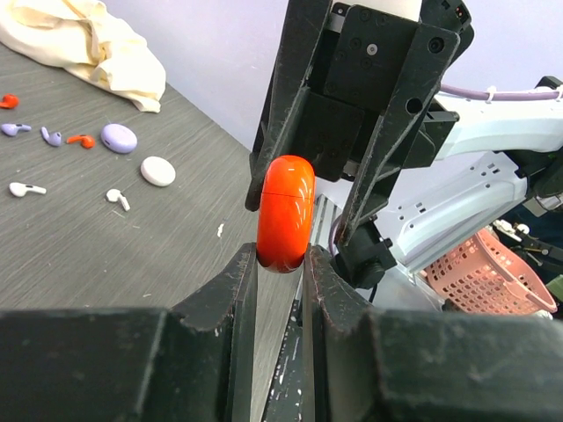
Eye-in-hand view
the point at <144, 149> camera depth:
21 inches
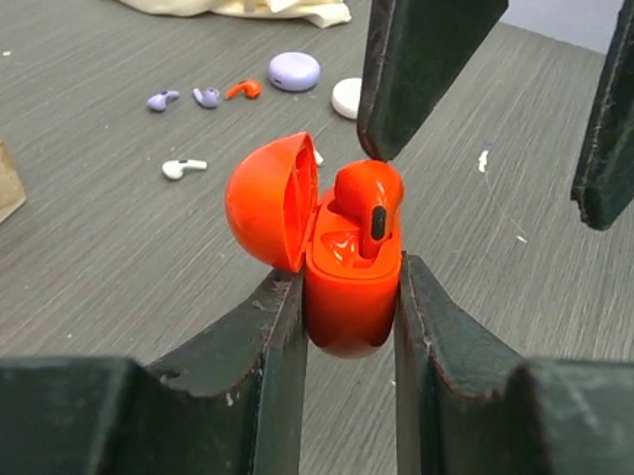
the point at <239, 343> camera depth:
4 inches
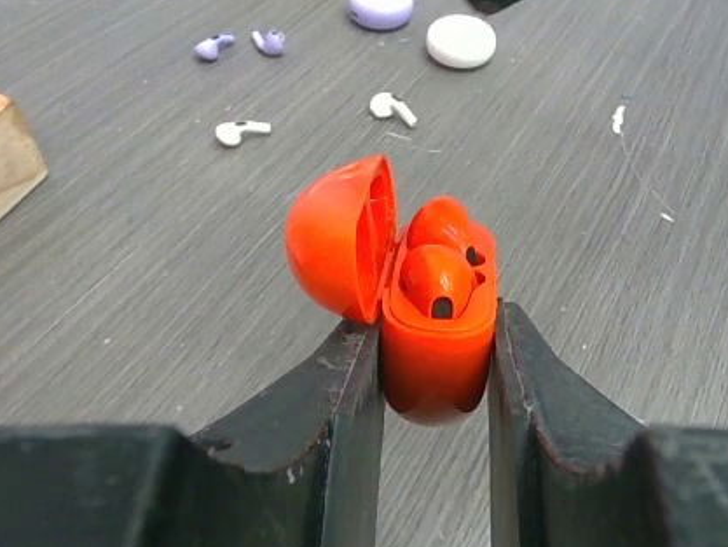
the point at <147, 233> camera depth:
15 inches
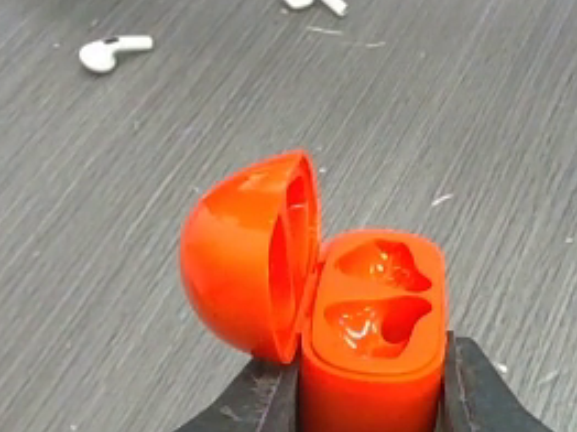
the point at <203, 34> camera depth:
16 inches
